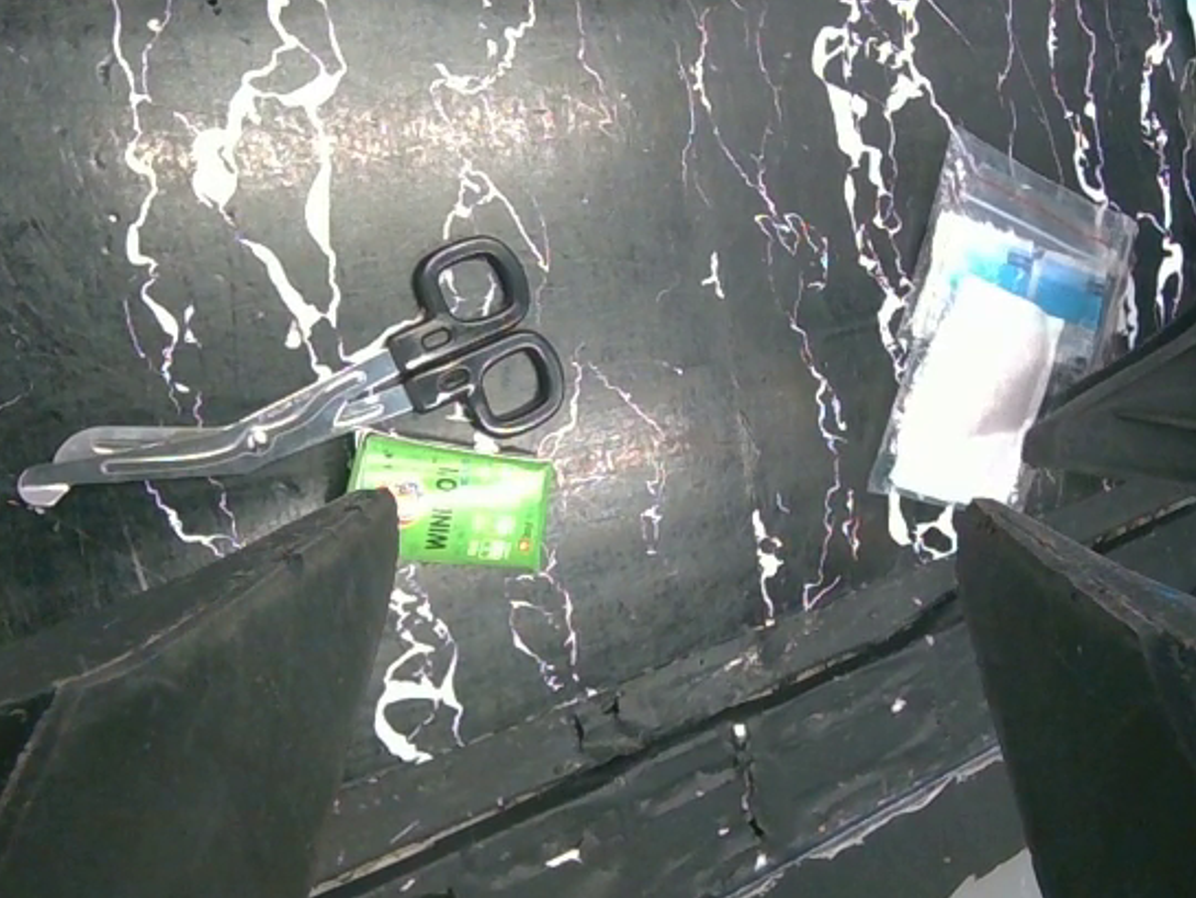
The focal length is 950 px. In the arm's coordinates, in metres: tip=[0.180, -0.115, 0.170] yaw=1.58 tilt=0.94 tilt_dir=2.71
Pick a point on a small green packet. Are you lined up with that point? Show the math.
Small green packet: at (475, 497)
Going straight down, the gripper lands at: (414, 430)
Offset right in the picture ≈ 0.014 m
Offset up in the picture ≈ -0.019 m
Picture right, in the arm's axes = (cos(yaw), sin(yaw)) = (cos(1.58), sin(1.58)) = (-0.009, 1.000)
Picture up, in the arm's axes = (-sin(yaw), cos(yaw)) = (-1.000, -0.009)
Move = offset right × picture right + offset up × picture up = 0.014 × (-0.009, 1.000) + (-0.019) × (-1.000, -0.009) = (0.019, 0.014) m
New position = tip + move = (0.180, -0.115) + (0.019, 0.014) = (0.199, -0.101) m
Distance to move = √(0.019² + 0.014²) = 0.024 m
Lined up (within 0.02 m)? 0.024 ≥ 0.02, so no
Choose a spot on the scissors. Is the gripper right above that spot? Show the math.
Scissors: at (435, 356)
Going straight down, the gripper lands at: (414, 430)
Offset right in the picture ≈ 0.007 m
Offset up in the picture ≈ 0.022 m
Picture right, in the arm's axes = (cos(yaw), sin(yaw)) = (cos(1.58), sin(1.58)) = (-0.009, 1.000)
Picture up, in the arm's axes = (-sin(yaw), cos(yaw)) = (-1.000, -0.009)
Move = offset right × picture right + offset up × picture up = 0.007 × (-0.009, 1.000) + 0.022 × (-1.000, -0.009) = (-0.022, 0.007) m
New position = tip + move = (0.180, -0.115) + (-0.022, 0.007) = (0.158, -0.108) m
Distance to move = √((-0.022)² + 0.007²) = 0.023 m
Lined up (within 0.02 m)? 0.023 ≥ 0.02, so no
